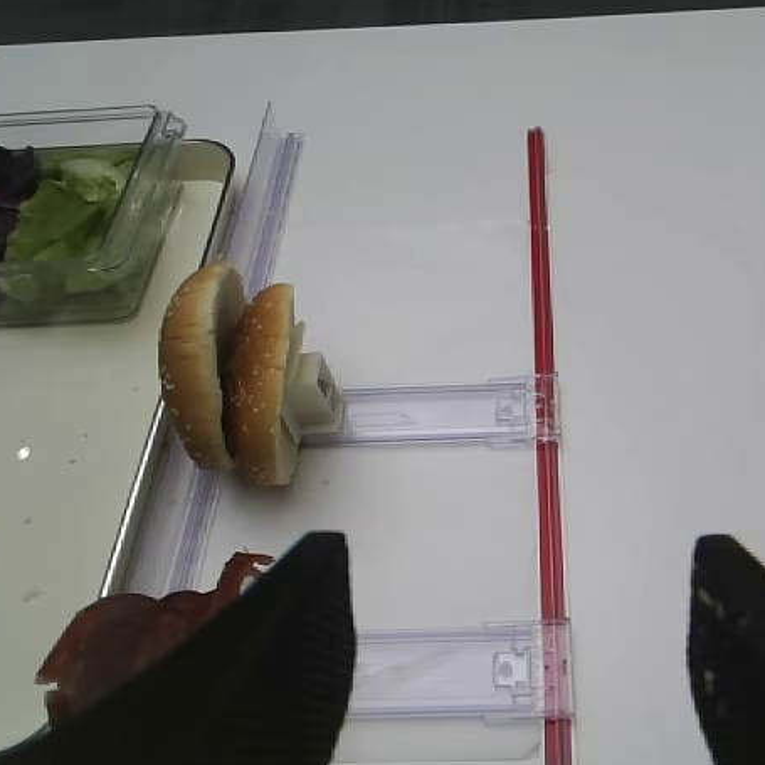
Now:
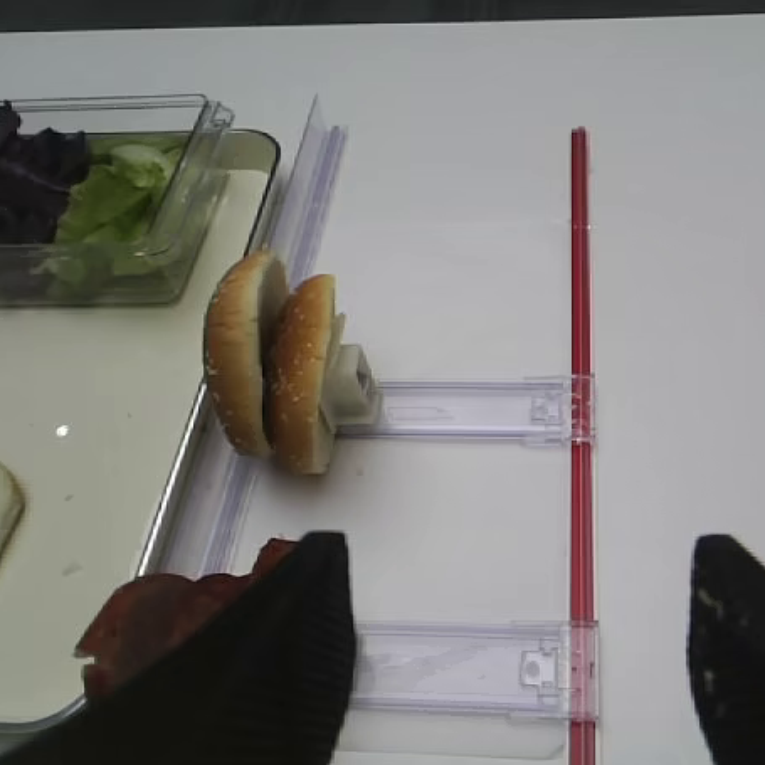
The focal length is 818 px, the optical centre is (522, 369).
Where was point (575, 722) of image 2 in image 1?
[550, 720]
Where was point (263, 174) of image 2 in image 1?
[217, 184]
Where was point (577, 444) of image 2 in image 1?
[543, 443]
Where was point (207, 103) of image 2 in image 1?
[158, 114]
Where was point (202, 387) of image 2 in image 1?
[161, 403]
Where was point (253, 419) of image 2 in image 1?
[213, 432]
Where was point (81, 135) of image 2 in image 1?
[29, 150]
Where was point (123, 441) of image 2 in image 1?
[82, 460]
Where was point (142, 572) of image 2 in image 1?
[105, 593]
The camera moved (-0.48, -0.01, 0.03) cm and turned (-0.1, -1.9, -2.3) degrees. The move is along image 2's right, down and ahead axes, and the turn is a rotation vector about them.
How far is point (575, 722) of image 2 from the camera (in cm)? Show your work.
In image 1: (550, 720)
Lens distortion: small
Corrected for the turn = (550, 720) rotated by (0.1, 1.9, 2.3) degrees = (563, 720)
Parallax in x = 563 - 575 = -12 px
Pixels from centre = 563 - 522 = 41 px
Depth = (focal length × move right - pixels from centre × move ahead) / parallax = (818 × (-0.48) - 41 × 0.03) / (-12) = (-392.64 - 1.23) / (-12) = -393.87 / (-12) = 32.8 cm
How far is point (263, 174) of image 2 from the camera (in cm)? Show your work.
In image 1: (217, 184)
Lens distortion: small
Corrected for the turn = (217, 184) rotated by (0.1, 1.9, 2.3) degrees = (255, 173)
Parallax in x = 255 - 263 = -8 px, too small to triangulate
Depth by eye ≈ 53.6 cm
